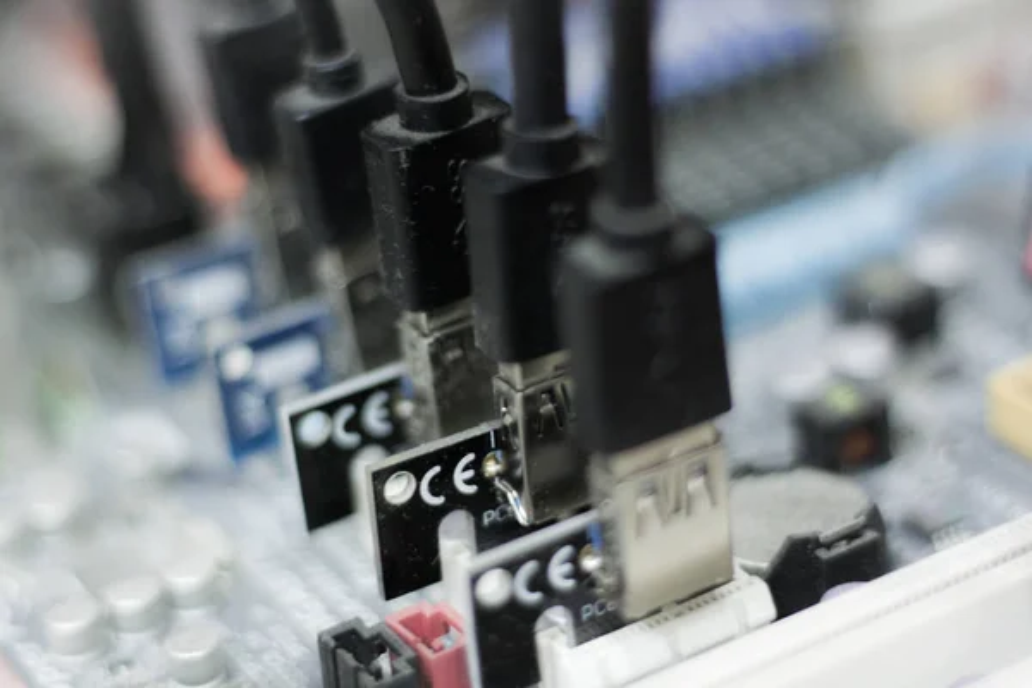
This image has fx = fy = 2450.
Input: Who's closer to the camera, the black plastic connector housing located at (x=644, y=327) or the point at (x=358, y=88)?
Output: Looks like the black plastic connector housing located at (x=644, y=327).
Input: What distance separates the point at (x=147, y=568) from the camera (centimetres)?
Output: 32.4 centimetres from the camera.
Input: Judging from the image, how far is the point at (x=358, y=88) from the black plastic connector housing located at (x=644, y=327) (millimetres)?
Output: Straight line: 79 millimetres.
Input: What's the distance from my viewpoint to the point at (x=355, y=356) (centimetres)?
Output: The point at (x=355, y=356) sits about 33.1 centimetres away.
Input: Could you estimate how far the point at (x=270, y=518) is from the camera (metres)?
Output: 0.335 metres.
